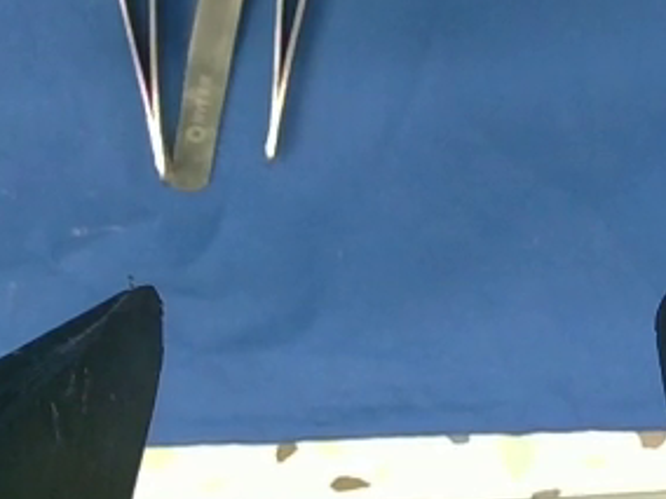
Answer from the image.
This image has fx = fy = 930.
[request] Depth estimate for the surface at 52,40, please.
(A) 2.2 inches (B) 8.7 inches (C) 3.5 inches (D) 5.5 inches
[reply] B
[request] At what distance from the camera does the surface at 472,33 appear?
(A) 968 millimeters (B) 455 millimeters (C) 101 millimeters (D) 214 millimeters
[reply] D
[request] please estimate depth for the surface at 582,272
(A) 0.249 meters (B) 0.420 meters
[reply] A
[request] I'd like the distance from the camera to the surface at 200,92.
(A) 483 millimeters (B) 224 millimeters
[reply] B
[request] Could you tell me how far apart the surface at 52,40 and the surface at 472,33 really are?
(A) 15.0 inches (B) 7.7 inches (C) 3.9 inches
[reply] C
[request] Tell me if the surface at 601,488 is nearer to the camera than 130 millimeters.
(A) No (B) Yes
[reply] A
